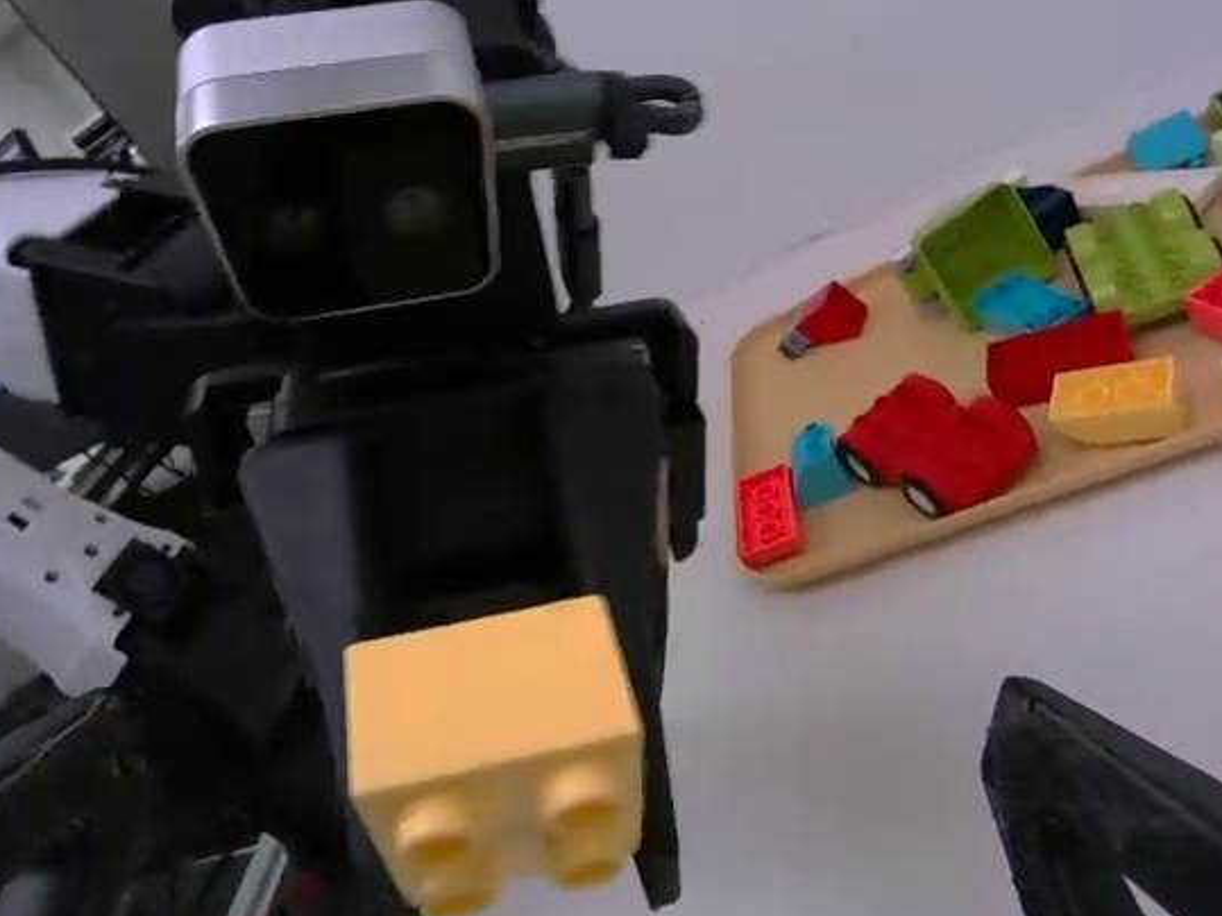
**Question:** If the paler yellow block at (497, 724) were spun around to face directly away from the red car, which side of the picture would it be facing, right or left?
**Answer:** Left

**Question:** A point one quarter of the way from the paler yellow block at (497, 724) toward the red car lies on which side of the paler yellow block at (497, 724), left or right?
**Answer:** Right

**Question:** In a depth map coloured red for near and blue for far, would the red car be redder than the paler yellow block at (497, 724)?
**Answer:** No

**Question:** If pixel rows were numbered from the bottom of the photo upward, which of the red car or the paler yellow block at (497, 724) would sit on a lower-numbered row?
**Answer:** The paler yellow block

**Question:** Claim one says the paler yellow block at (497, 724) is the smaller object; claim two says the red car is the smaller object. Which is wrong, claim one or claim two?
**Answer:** Claim two

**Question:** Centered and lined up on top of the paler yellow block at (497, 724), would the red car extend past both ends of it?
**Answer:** Yes

